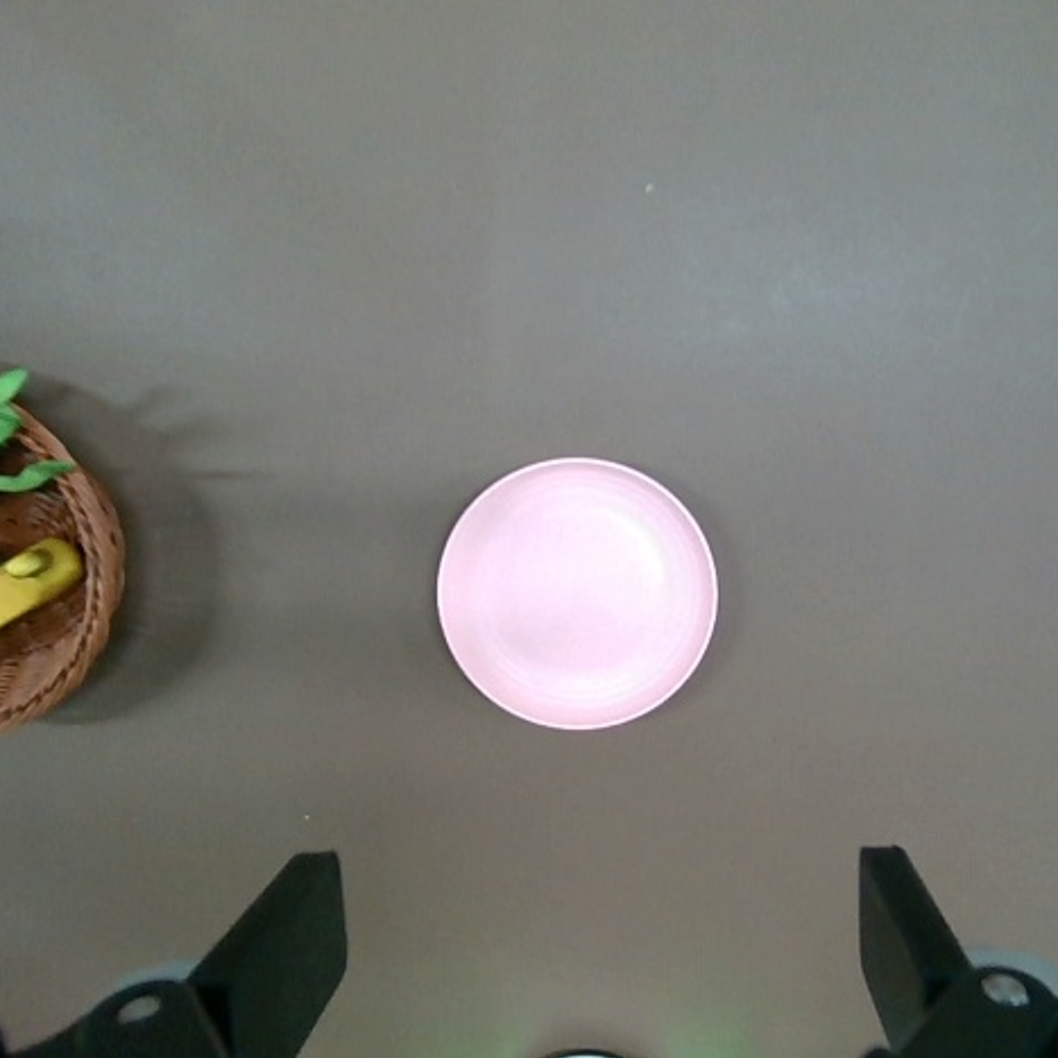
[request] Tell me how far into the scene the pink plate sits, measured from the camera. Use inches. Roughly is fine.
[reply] 25 inches
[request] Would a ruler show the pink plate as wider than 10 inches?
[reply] no
